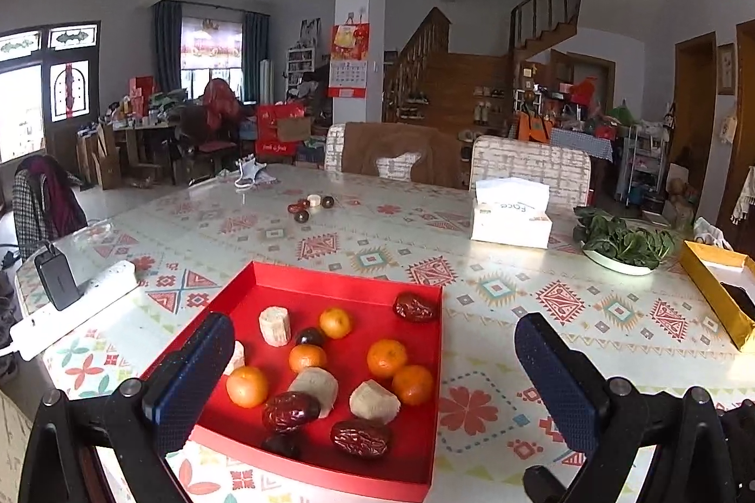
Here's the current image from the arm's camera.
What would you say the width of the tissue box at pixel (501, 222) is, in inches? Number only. 3
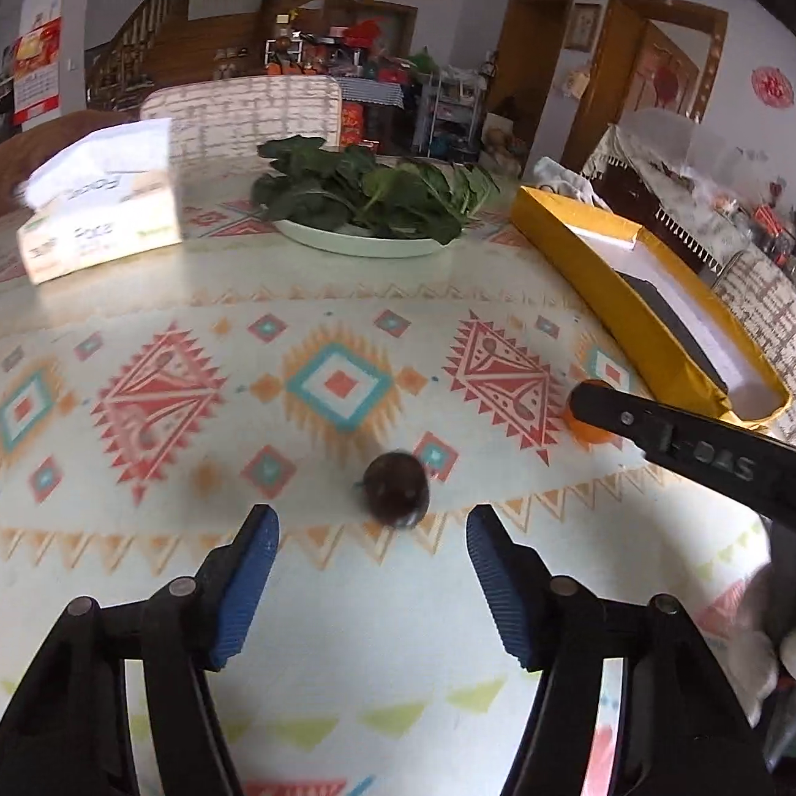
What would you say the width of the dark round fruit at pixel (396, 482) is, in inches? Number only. 1
